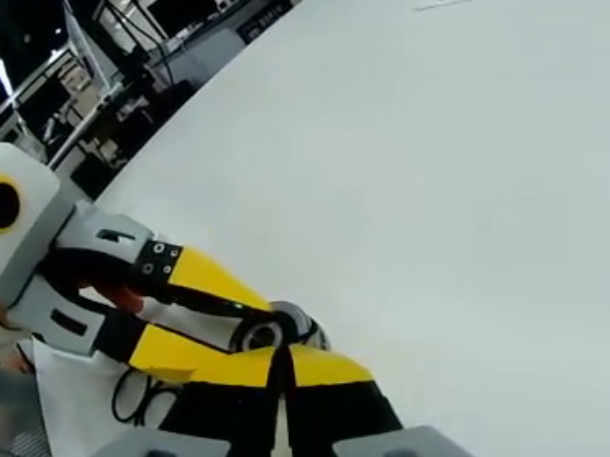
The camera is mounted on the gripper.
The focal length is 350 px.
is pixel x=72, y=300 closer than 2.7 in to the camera No.
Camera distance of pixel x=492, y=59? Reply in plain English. Pixel x=492, y=59 has a depth from the camera of 203 mm.
